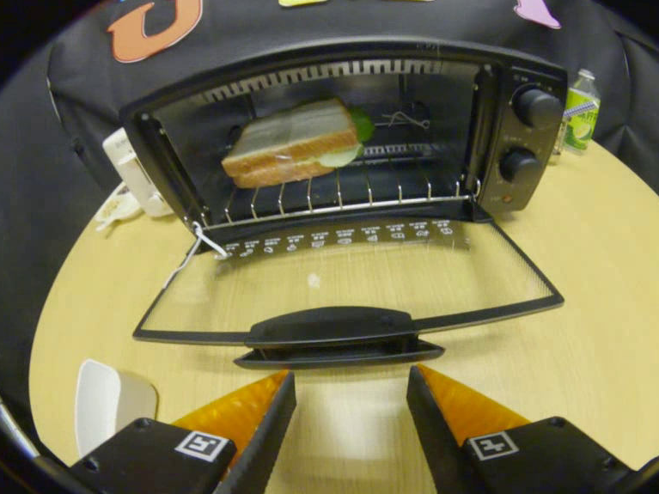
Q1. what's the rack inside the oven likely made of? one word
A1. Metal

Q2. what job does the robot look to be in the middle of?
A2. Toasting a sandwich

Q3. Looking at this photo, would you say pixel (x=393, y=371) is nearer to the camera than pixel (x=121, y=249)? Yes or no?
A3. Yes

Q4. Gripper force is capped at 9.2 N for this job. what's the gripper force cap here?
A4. The gripper force is capped at 9.2 N.

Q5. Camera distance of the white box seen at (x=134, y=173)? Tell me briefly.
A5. 285 millimetres.

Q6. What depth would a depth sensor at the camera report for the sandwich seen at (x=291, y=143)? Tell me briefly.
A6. It's roughly 186 millimetres from the lens.

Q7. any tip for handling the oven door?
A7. Move it gently by its handle and don't press down on it while it's open.

